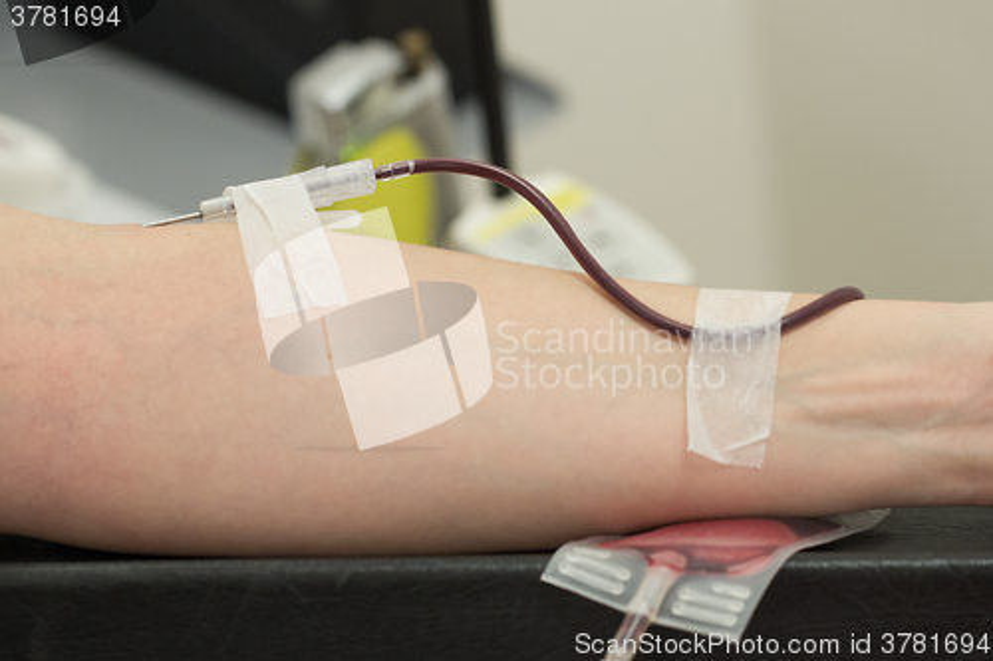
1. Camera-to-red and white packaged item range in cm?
35.7cm
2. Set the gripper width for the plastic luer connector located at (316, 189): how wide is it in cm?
1.0cm
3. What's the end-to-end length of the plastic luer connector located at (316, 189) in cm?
5.0cm
